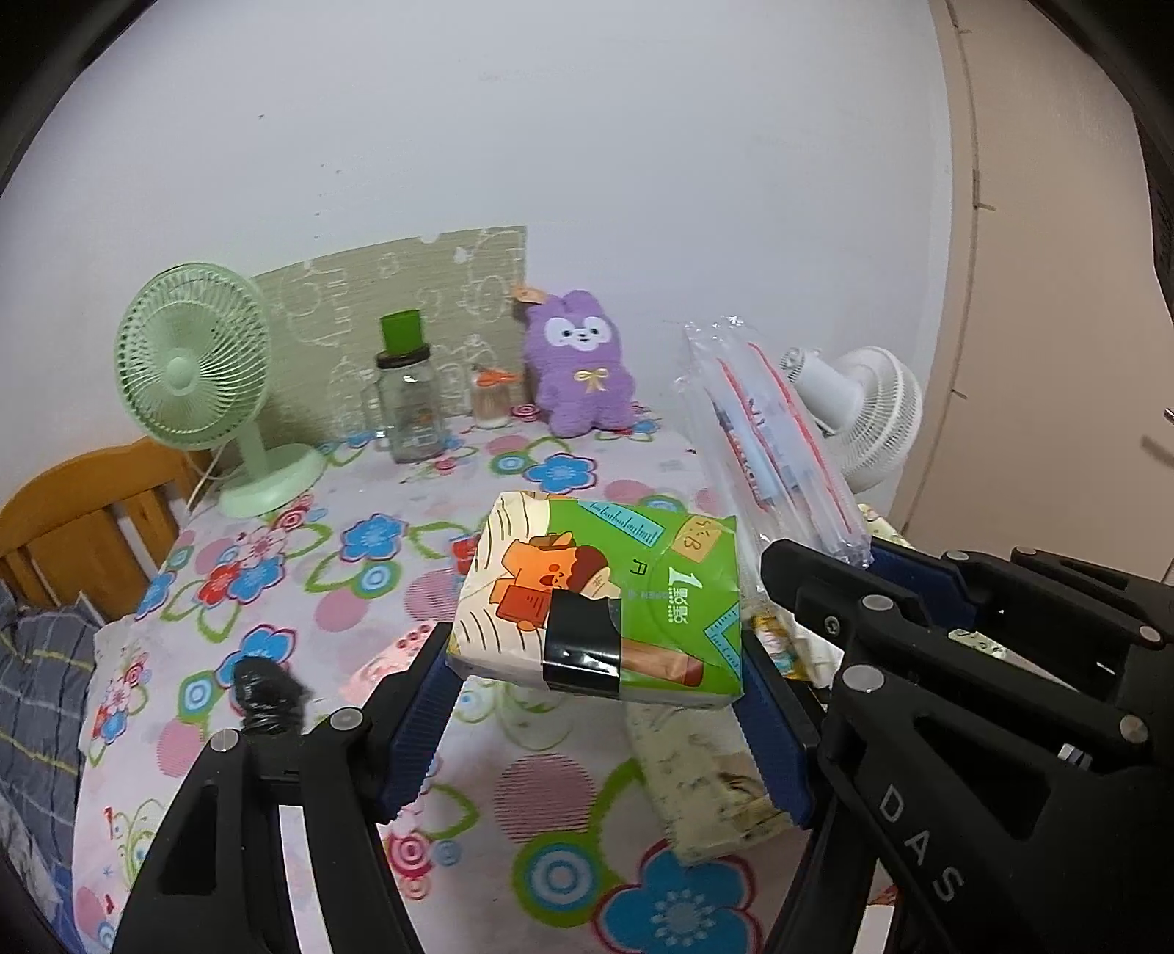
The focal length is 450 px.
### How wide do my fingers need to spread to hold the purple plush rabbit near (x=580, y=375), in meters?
about 0.117 m

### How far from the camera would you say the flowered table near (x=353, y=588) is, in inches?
about 14.0 in

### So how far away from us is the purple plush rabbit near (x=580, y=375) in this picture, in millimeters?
about 564 mm

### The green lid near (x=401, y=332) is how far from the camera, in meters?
about 0.463 m

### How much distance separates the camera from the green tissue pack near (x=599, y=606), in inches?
about 4.2 in

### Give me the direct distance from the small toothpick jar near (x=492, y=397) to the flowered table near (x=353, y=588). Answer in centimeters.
about 33.4 cm

